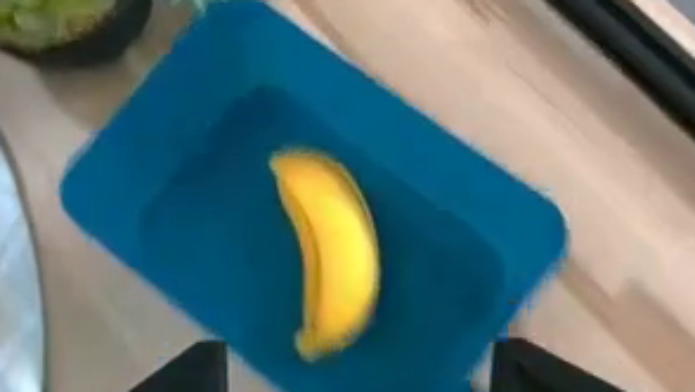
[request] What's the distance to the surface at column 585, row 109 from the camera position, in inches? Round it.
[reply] 15 inches
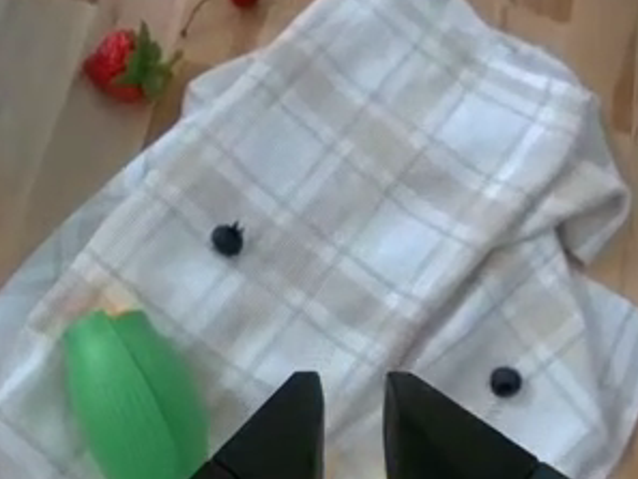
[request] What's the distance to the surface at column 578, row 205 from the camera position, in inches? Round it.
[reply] 14 inches
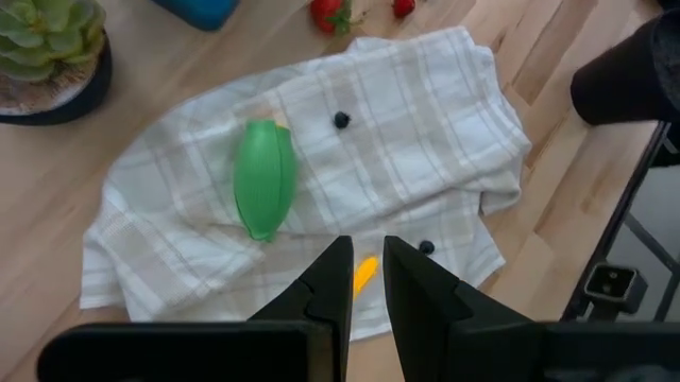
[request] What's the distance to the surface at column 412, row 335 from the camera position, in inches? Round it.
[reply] 3 inches
